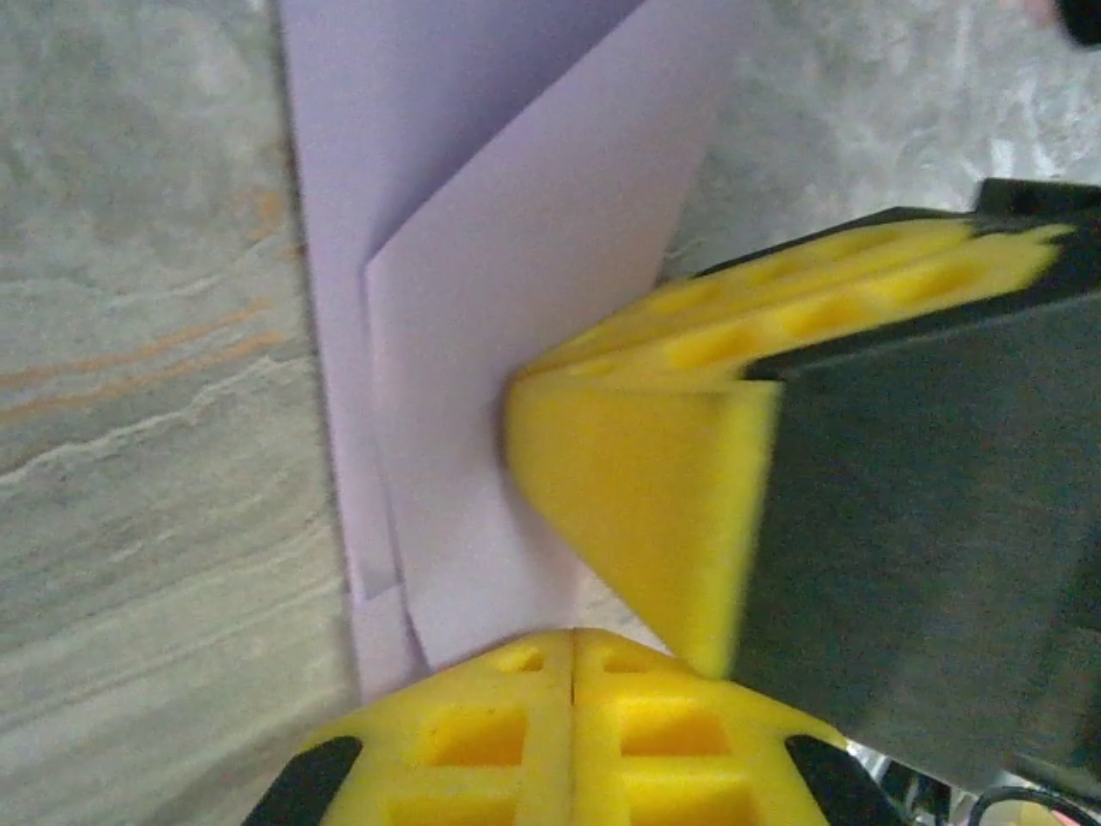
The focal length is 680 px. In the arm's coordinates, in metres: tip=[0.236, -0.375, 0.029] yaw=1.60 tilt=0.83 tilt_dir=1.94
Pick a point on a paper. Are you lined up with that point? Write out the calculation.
Paper: pixel (499, 150)
Spot straight below the gripper: (505, 633)
Gap right in the picture ≈ -0.002 m
Gap up in the picture ≈ 0.069 m
Picture right, in the arm's axes = (cos(yaw), sin(yaw)) = (cos(1.60), sin(1.60)) = (-0.029, 1.000)
Picture up, in the arm's axes = (-sin(yaw), cos(yaw)) = (-1.000, -0.029)
Move = gap right × picture right + gap up × picture up = -0.002 × (-0.029, 1.000) + 0.069 × (-1.000, -0.029) = (-0.069, -0.004) m
Target = tip + move = (0.236, -0.375) + (-0.069, -0.004) = (0.167, -0.379) m
Length of the move = √((-0.069)² + (-0.004)²) = 0.069 m
Lined up (within 0.02 m)? 0.069 ≥ 0.02, so no
